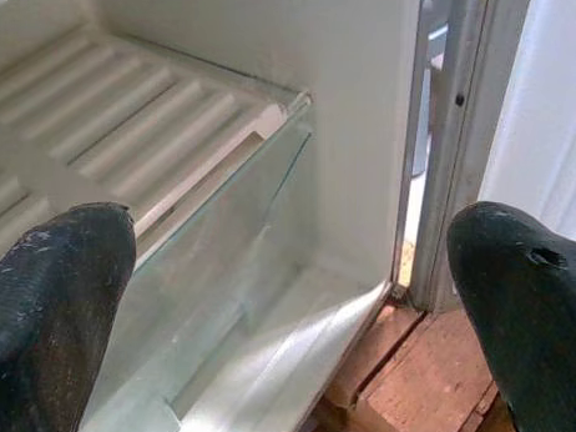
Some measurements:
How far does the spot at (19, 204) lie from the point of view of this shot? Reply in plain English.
That's 13.1 inches.
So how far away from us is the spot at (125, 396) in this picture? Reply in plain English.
Looks like 15.5 inches.
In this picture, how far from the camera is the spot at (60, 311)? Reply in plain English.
About 2.7 inches.
